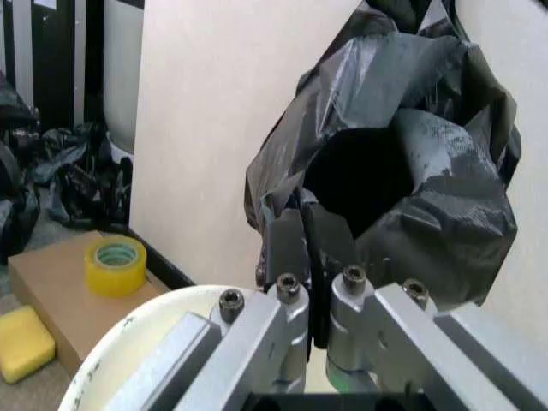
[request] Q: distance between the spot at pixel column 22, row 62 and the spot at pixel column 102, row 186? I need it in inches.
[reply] They're about 14.4in apart.
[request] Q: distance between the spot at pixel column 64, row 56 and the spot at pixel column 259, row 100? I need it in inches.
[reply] They're about 32.2in apart.
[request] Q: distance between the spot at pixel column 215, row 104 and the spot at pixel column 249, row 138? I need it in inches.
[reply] They're about 4.0in apart.
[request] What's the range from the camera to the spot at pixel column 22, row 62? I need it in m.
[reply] Somewhere near 0.863m.
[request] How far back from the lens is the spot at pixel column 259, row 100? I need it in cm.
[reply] Looks like 53.9cm.
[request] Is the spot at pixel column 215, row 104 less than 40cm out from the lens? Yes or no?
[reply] No
